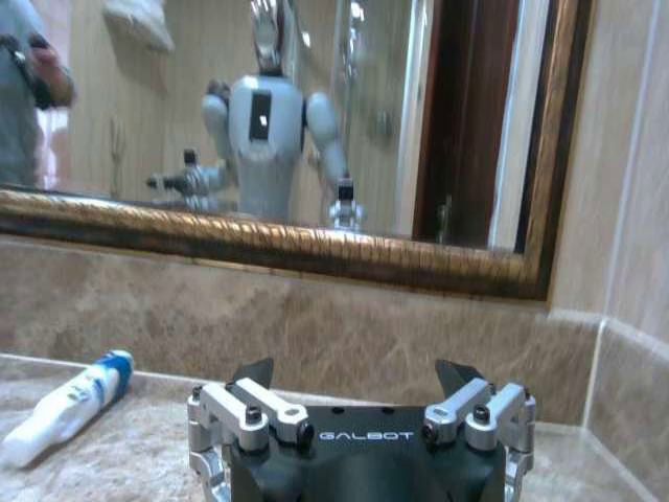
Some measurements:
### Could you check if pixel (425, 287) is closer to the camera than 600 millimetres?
yes

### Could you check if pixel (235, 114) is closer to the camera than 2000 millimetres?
yes

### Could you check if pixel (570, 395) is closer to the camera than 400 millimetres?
no

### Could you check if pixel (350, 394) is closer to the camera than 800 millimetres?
yes

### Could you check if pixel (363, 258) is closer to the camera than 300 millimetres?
no

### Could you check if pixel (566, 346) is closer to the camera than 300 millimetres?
no

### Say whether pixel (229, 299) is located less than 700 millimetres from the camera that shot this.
yes

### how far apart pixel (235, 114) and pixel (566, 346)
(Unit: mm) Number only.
1192

